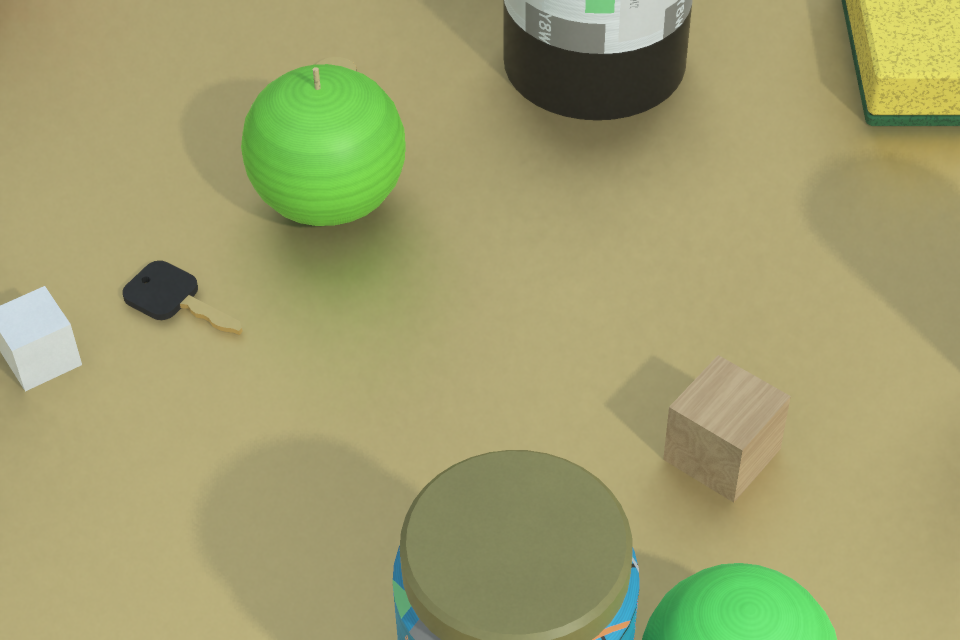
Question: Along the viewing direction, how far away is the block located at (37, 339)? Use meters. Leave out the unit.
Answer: 0.691

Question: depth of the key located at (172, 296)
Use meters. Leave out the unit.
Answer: 0.735

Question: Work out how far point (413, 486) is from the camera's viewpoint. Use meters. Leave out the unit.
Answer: 0.672

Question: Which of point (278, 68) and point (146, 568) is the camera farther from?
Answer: point (278, 68)

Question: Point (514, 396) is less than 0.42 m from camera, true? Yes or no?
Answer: no

